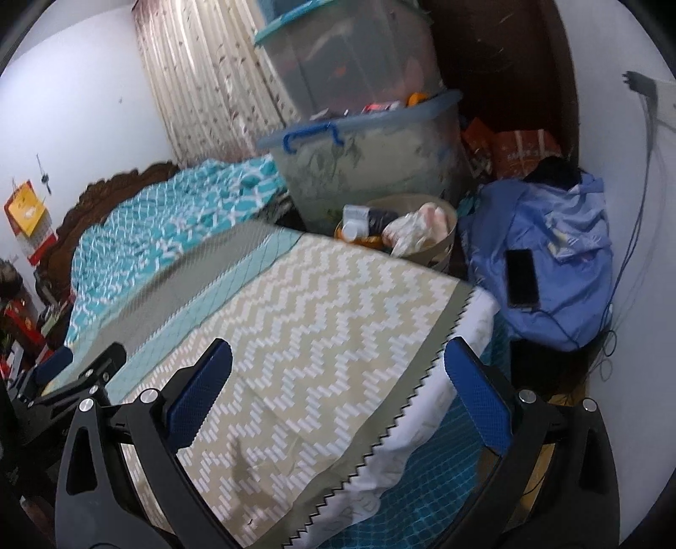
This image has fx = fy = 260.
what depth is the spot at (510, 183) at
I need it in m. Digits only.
0.674
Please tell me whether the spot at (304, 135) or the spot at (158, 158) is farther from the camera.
spot at (158, 158)
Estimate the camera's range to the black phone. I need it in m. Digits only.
0.503
